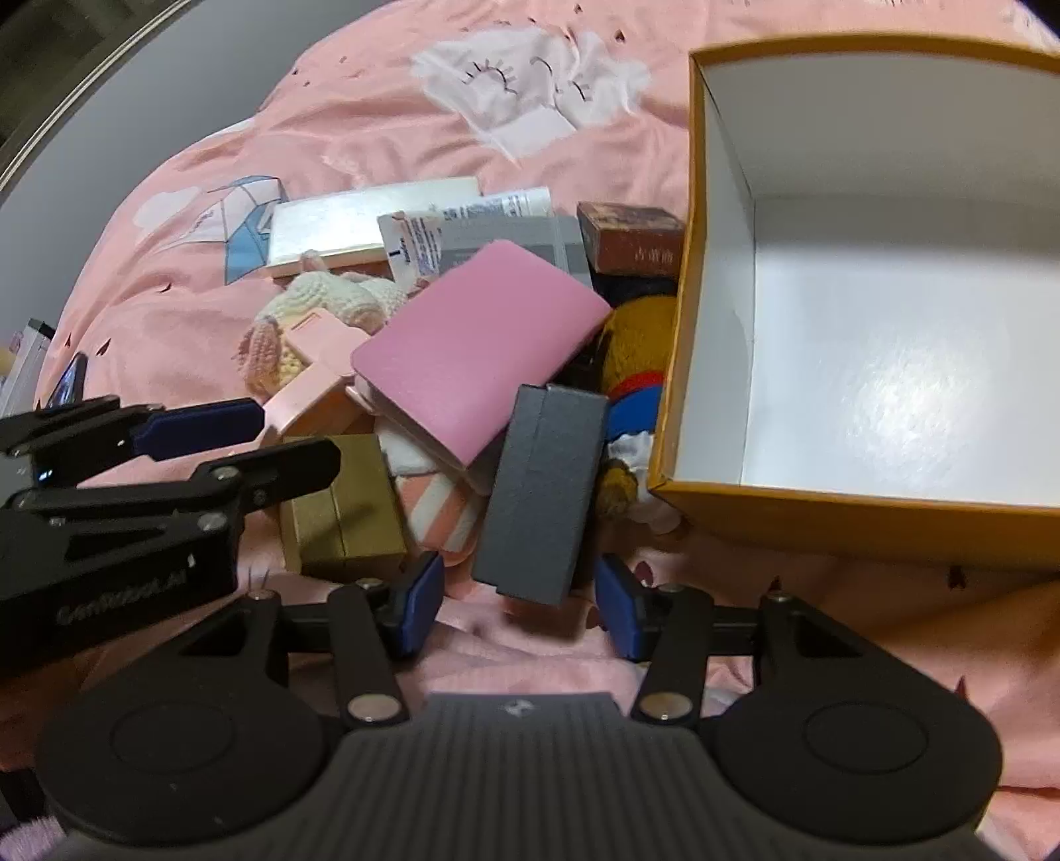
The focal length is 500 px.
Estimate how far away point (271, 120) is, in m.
0.427
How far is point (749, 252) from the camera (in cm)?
24.0
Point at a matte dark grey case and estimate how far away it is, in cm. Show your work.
Position in the image: (544, 491)
Endpoints: (516, 597), (570, 388)
Size in pixels = √((570 − 516)² + (597 − 388)²) = 216 px
Physical size ≈ 7.4 cm
Depth = focal length × physical size / size in pixels = 500 × 7.4 / 216 = 17.1 cm
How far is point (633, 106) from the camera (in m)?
0.322
